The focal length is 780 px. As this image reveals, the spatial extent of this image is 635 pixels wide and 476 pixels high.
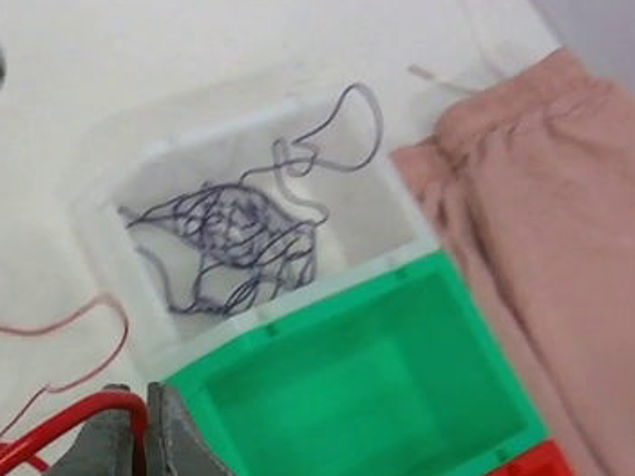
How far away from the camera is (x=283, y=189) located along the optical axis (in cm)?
53.3

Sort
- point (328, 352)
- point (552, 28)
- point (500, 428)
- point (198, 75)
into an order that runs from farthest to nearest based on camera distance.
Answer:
point (552, 28) → point (198, 75) → point (328, 352) → point (500, 428)

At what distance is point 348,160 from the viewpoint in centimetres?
50.2

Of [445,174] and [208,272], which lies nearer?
[208,272]

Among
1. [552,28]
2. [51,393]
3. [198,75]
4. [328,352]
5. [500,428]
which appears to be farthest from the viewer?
[552,28]

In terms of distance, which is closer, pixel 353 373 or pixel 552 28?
pixel 353 373

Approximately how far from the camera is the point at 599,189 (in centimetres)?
60.5

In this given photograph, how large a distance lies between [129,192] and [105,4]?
17.5 cm

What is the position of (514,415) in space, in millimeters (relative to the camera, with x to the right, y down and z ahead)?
(107, 100, 461)

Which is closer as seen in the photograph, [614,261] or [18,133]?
[18,133]

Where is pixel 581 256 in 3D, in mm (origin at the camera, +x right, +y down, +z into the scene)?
(172, 14, 575)

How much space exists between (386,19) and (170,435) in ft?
1.916

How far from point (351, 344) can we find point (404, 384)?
0.139 ft

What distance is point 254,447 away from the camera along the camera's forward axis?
1.525 ft

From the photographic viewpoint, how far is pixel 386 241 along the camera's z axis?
19.75 inches

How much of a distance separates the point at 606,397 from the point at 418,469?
5.92 inches

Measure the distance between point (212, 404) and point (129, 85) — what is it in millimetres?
228

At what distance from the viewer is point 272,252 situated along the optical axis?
1.696 feet

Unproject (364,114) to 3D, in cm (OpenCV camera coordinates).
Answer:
(2.5, -7.3, 49.8)

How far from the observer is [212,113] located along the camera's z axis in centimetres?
55.4

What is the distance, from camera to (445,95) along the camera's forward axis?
64.5 centimetres

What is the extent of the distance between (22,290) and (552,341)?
34.3 cm

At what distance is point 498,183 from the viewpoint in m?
0.560
